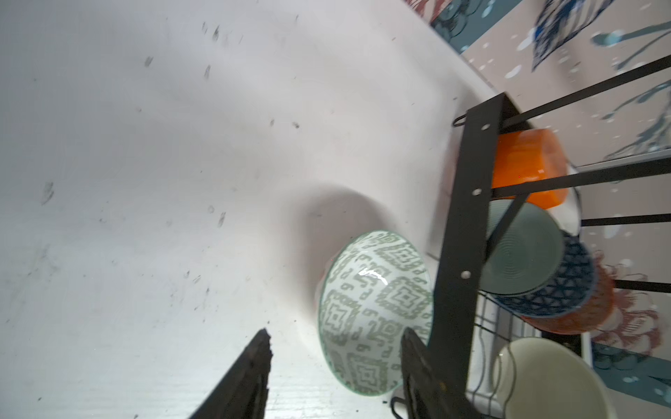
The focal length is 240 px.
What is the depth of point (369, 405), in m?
0.24
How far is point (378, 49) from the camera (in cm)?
31.1
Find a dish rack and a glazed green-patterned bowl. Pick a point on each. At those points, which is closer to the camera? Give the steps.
Dish rack: at (467, 344), depth ≈ 21.5 cm
Glazed green-patterned bowl: at (376, 300), depth ≈ 24.2 cm
Compare the depths: 21.5 < 24.2
Closer: dish rack
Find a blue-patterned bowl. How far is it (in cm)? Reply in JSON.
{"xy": [567, 291], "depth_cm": 26.8}
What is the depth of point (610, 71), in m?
0.44
